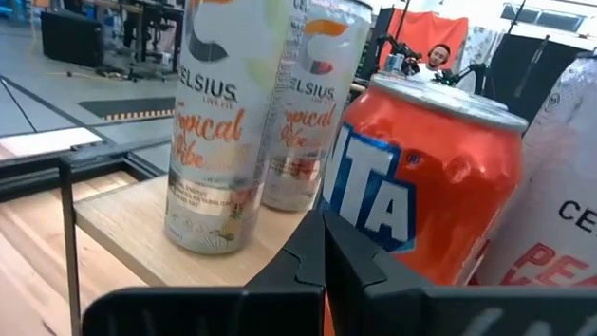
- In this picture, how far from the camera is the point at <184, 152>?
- Somewhere near 15.7 centimetres.
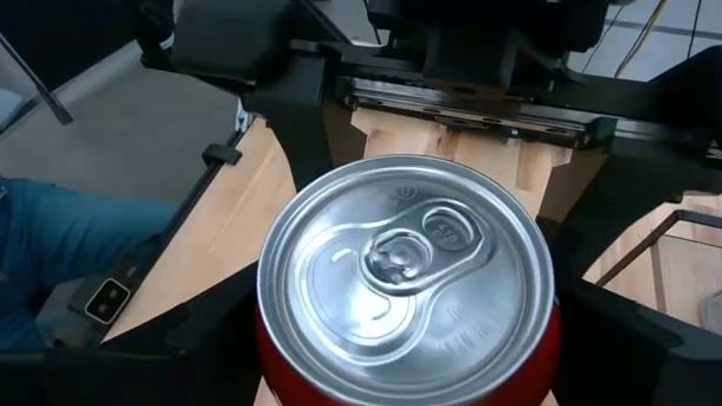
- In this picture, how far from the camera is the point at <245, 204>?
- Somewhere near 54.9 centimetres.
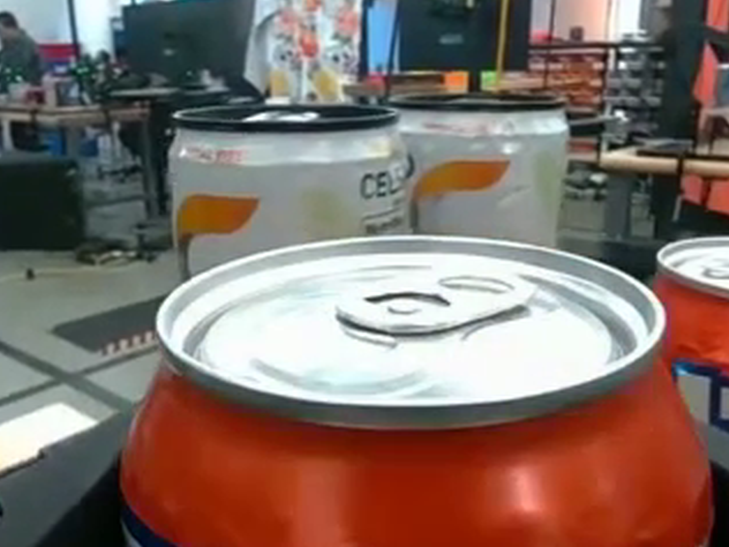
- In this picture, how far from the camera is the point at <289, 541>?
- Somewhere near 6.2 centimetres.
